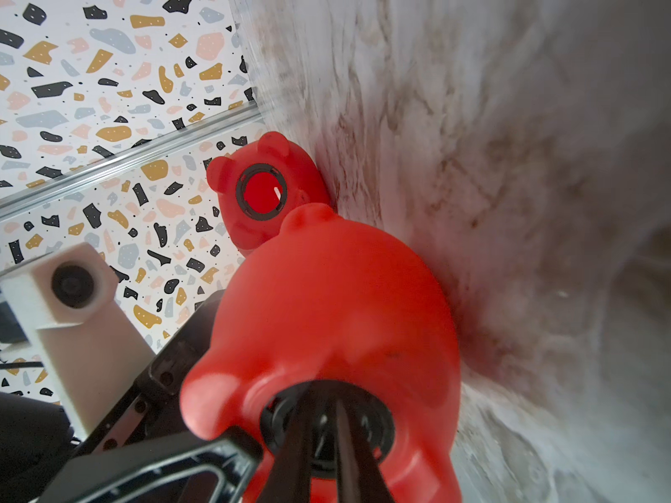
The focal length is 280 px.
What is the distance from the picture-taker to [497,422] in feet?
0.401

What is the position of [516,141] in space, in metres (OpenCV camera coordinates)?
(0.039, -0.022, 0.063)

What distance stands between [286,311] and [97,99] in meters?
0.682

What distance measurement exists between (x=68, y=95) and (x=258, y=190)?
53.3 cm

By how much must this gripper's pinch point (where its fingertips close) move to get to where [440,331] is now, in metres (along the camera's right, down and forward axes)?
(0.040, -0.024, 0.005)

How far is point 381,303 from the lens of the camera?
0.092m

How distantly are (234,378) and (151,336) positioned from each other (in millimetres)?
765

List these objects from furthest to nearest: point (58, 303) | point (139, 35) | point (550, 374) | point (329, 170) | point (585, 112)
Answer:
point (139, 35) → point (329, 170) → point (58, 303) → point (550, 374) → point (585, 112)

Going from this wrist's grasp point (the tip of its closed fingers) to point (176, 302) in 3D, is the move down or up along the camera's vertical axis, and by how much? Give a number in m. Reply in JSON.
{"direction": "down", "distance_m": 0.072}

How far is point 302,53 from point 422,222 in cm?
13.9

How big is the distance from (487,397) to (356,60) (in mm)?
142

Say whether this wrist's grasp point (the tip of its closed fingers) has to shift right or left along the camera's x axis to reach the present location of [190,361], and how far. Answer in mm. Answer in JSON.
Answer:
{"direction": "left", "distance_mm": 85}

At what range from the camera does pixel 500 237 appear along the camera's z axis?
7.8cm

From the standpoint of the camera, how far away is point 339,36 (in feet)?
0.402

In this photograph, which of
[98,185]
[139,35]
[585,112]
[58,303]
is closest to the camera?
[585,112]

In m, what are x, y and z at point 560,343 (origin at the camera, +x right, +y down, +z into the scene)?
(0.056, 0.021, 0.073)

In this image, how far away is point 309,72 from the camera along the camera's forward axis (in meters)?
0.182

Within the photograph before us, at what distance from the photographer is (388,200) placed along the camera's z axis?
14.1 cm

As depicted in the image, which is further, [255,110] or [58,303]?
[255,110]

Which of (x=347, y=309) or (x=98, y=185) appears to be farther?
(x=98, y=185)

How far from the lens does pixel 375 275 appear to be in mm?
98

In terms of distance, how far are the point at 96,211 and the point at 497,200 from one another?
2.912 ft

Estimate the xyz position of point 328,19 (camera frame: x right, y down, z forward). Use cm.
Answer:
(-0.3, -9.7, 12.6)

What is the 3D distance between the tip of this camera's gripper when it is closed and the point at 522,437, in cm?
7.6

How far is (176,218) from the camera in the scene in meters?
0.708

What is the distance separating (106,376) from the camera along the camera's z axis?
0.497ft

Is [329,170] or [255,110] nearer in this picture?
[329,170]
